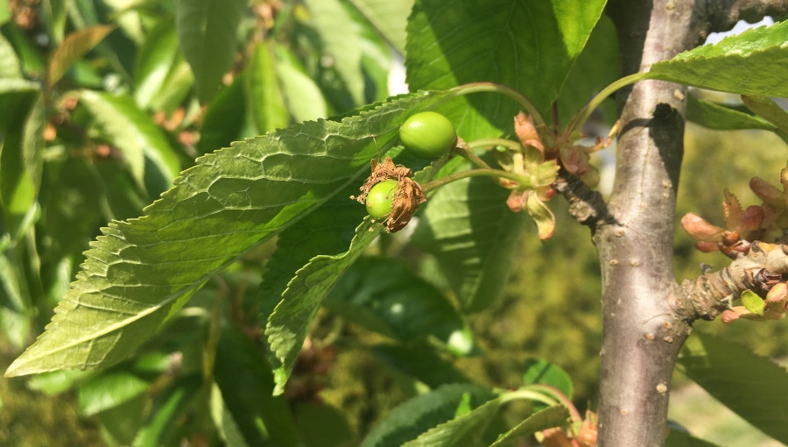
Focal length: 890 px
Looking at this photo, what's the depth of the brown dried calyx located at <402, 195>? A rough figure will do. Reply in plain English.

The z-distance from the camera to the brown dried calyx located at <402, 195> is 161 mm.

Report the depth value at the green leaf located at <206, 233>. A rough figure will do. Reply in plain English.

Looking through the camera, the green leaf located at <206, 233> is about 163 mm away.

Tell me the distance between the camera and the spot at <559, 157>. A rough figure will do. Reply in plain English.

Measured from the camera, the spot at <559, 157> is 190 mm away.

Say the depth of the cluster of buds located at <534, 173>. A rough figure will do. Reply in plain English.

Seen from the camera, the cluster of buds located at <534, 173> lies at a depth of 188 mm.

